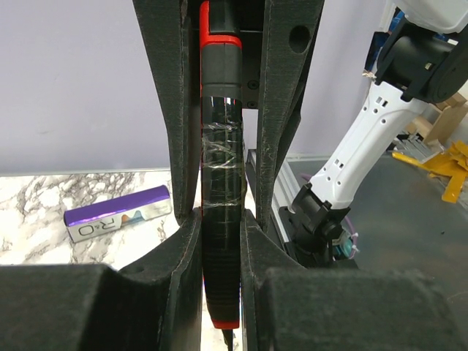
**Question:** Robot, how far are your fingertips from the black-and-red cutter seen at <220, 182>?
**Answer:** The fingertips are 3.8 cm from the black-and-red cutter seen at <220, 182>.

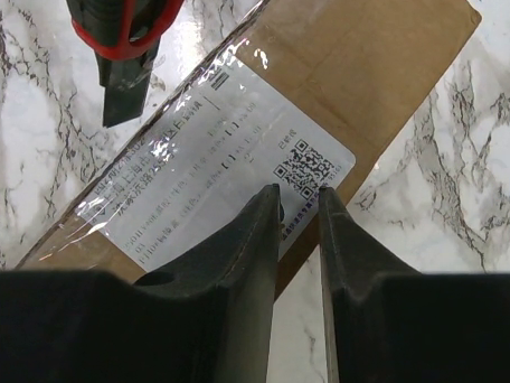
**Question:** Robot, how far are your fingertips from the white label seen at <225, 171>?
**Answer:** The fingertips are 2.7 cm from the white label seen at <225, 171>.

